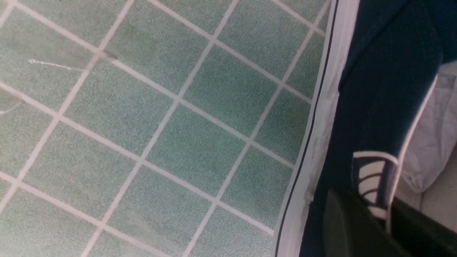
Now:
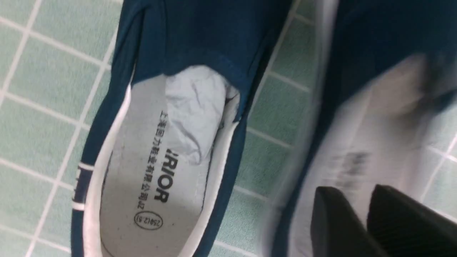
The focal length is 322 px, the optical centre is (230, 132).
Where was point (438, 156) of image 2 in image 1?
out of view
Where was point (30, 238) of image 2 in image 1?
out of view
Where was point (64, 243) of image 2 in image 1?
out of view
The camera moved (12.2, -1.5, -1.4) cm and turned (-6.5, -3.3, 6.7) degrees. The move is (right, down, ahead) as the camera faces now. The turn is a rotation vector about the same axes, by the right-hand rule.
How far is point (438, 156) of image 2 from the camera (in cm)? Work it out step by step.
In image 1: out of view, so can't triangulate
Estimated depth ~ 24.1 cm
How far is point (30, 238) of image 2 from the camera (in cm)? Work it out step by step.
In image 1: out of view, so can't triangulate
Estimated depth ~ 21.4 cm
